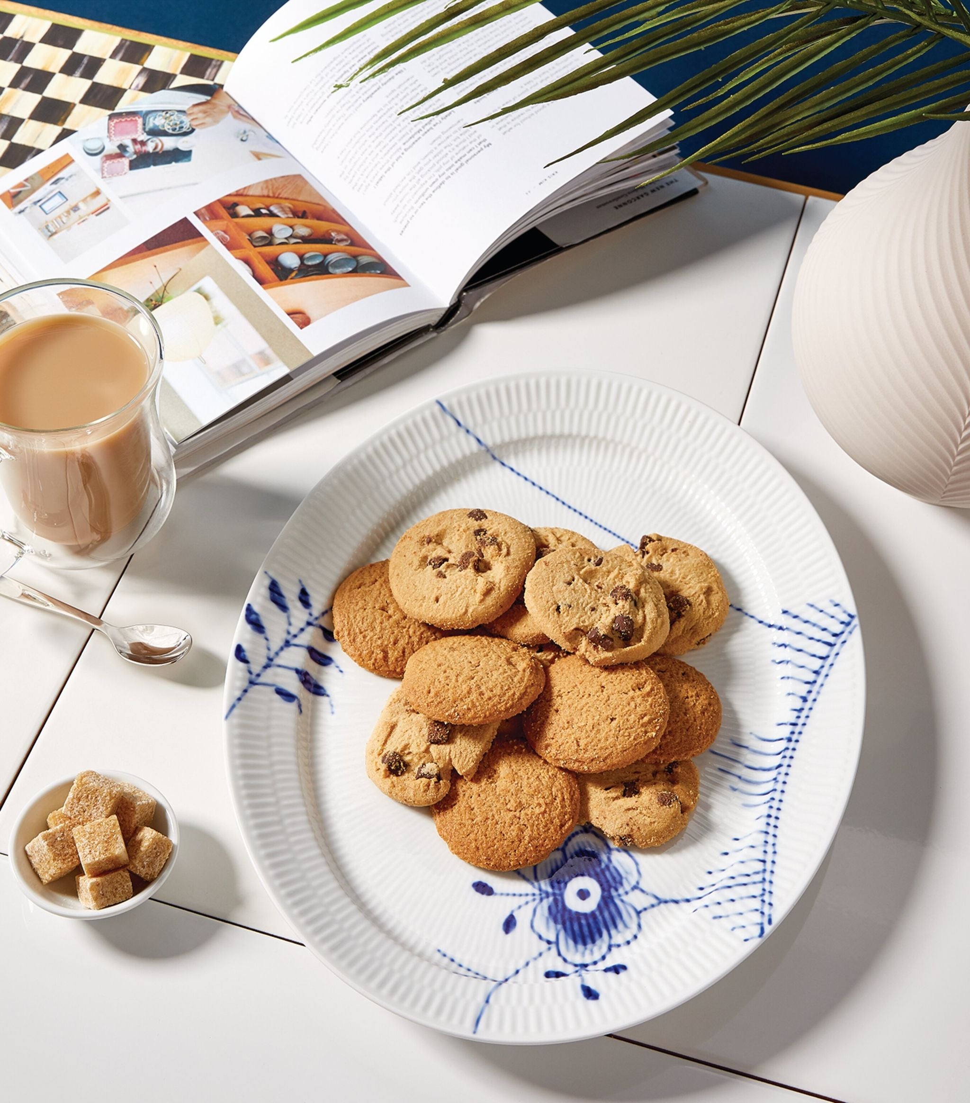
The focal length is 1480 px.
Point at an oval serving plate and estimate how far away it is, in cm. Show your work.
Location: (627, 896)
Edges: (401, 1011), (705, 411)
Apparent size = sqrt((705 - 401)**2 + (1011 - 411)**2) = 673 px
Physical size ~ 28.1 cm
Depth = focal length * physical size / apparent size = 1480 * 28.1 / 673 = 61.8 cm
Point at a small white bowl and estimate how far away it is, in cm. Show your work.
Location: (66, 885)
Edges: (13, 869), (176, 827)
Apparent size = sqrt((176 - 13)**2 + (869 - 827)**2) = 168 px
Physical size ~ 6.6 cm
Depth = focal length * physical size / apparent size = 1480 * 6.6 / 168 = 58.1 cm
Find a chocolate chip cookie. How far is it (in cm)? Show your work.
Location: (461, 567)
Edges: (391, 590), (534, 542)
Apparent size = sqrt((534 - 391)**2 + (590 - 542)**2) = 151 px
Physical size ~ 6.4 cm
Depth = focal length * physical size / apparent size = 1480 * 6.4 / 151 = 62.7 cm
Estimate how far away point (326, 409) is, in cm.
70.3
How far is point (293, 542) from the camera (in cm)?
64.5
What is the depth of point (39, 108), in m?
0.778
